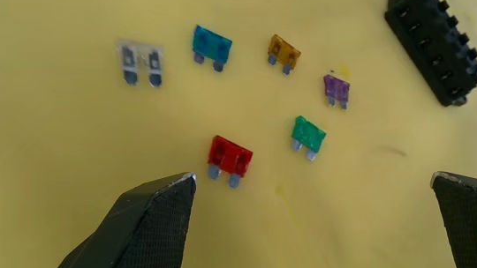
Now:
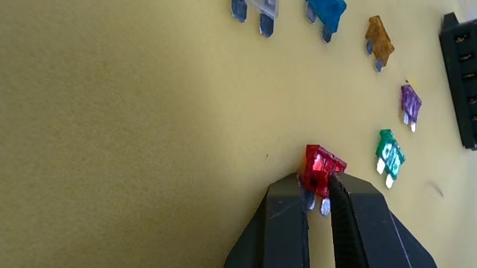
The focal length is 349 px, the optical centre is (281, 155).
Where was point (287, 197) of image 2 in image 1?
on the gripper
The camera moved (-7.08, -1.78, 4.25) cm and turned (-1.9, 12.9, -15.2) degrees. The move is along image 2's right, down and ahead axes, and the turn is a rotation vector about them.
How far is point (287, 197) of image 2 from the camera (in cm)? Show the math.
Match in image 1: it moves with the camera, so can't triangulate
Depth by eye ≈ 8.2 cm
